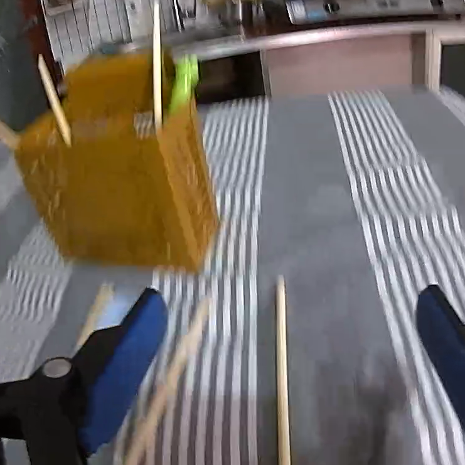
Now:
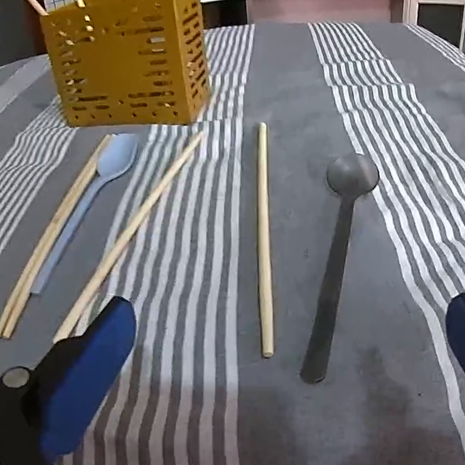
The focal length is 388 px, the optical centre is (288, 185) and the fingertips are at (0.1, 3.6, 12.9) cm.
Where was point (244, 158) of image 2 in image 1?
[260, 341]
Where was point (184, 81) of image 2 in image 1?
[183, 226]
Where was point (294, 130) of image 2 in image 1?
[318, 296]
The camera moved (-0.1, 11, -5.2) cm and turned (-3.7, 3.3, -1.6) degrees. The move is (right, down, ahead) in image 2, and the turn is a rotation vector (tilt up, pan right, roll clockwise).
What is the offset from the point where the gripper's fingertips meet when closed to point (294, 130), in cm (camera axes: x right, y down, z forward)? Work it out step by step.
Same point in image 1: (318, 296)
Lens distortion: small
Without the rotation = (318, 296) rotated by (3.7, -3.3, 1.6) degrees = (293, 270)
Shift in y = 270 - 130 = 140 px
Pixels from centre = 270 - 185 = 85 px
Depth = (focal length * move down - pixels from centre * move ahead) / shift = (388 * 11 - 85 * (-5.2)) / 140 = (4268 - (-442)) / 140 = 4710 / 140 = 33.6 cm
Right of the camera = (x - centre x) * depth / focal length = (294 - 288) * 33.6 / 388 = 0.5 cm
Down from the camera = (y - centre y) * depth / focal length = (130 - 185) * 33.6 / 388 = -4.8 cm
Offset = (right, down, depth) - fingertips = (0.5, -4.8, 33.6) - (0.1, 3.6, 12.9) = (0.4, -8.4, 20.7) cm
Would the fingertips close on that exact spot? no
